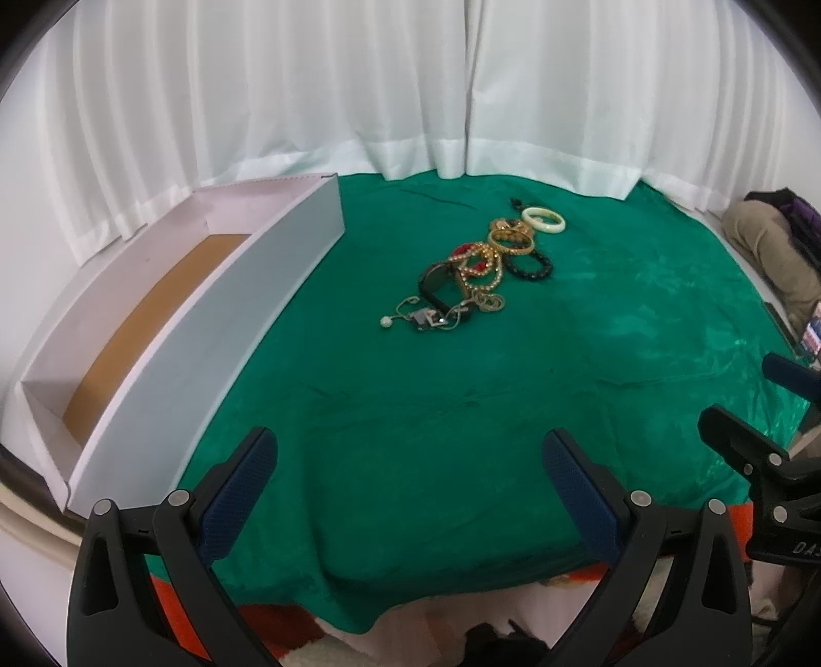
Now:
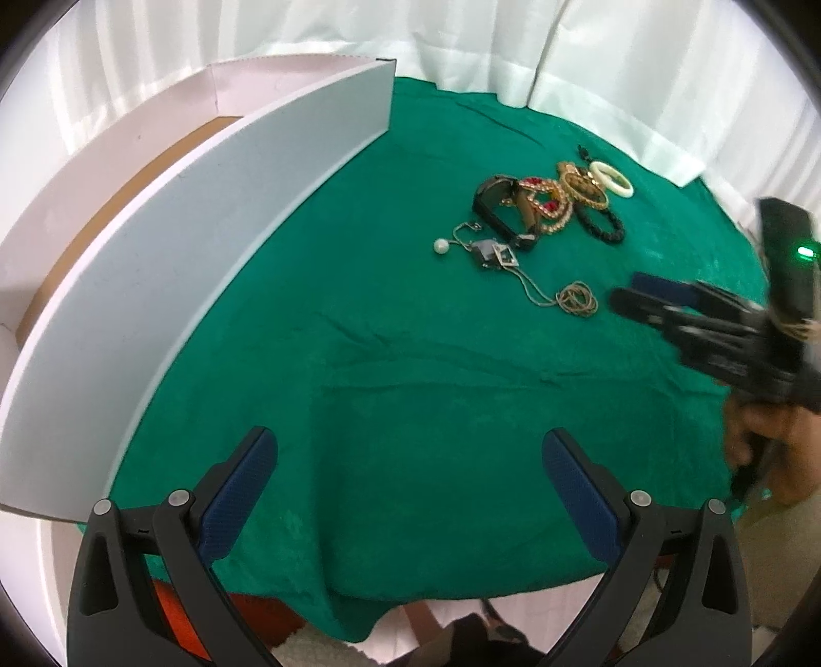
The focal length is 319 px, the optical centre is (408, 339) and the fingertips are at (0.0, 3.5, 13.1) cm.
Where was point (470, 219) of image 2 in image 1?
[410, 297]
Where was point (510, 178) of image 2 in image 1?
[446, 263]
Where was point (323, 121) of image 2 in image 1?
[289, 243]
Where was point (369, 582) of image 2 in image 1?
[355, 565]
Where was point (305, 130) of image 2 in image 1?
[276, 253]
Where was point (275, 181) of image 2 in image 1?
[262, 296]
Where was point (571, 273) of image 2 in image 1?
[498, 317]
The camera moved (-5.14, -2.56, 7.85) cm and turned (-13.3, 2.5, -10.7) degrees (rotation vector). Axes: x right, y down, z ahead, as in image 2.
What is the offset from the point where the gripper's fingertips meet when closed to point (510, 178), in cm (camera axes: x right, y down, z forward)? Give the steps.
Same point in image 1: (446, 263)
Lens distortion: too large to triangulate
Depth ≈ 27.2 cm
Right of the camera ≈ 9.9 cm
Down from the camera ≈ -15.7 cm
Offset = (right, down, depth) - fingertips = (9.9, -15.7, 27.2) - (0.0, 3.5, 13.1) = (9.9, -19.2, 14.1) cm
Between the fingers? no
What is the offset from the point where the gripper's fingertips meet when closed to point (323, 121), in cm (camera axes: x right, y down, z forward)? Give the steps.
Same point in image 1: (289, 243)
Lens distortion: too large to triangulate
Depth ≈ 20.9 cm
Right of the camera ≈ -7.0 cm
Down from the camera ≈ -17.8 cm
Offset = (right, down, depth) - fingertips = (-7.0, -17.8, 20.9) - (0.0, 3.5, 13.1) = (-7.0, -21.3, 7.8) cm
Between the fingers? no
